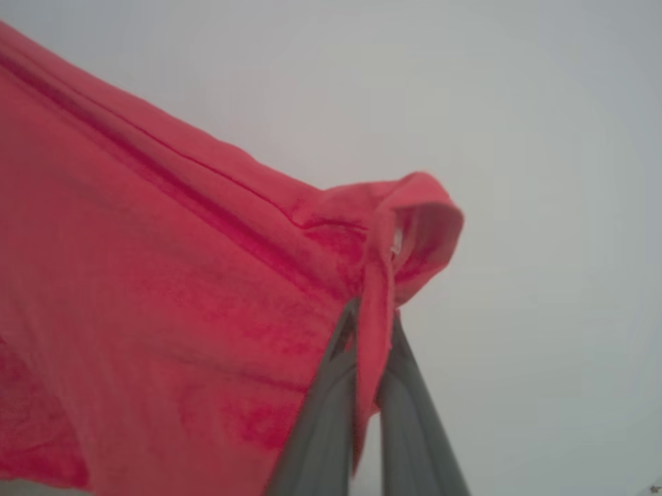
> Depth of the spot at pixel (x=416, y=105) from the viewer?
0.344 metres
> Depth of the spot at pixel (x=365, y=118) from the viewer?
0.350 metres
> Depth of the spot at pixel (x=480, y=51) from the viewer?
0.325 metres
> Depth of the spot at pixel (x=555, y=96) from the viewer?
0.325 metres
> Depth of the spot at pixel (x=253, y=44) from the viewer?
0.337 metres
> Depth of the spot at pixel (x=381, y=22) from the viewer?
0.328 metres
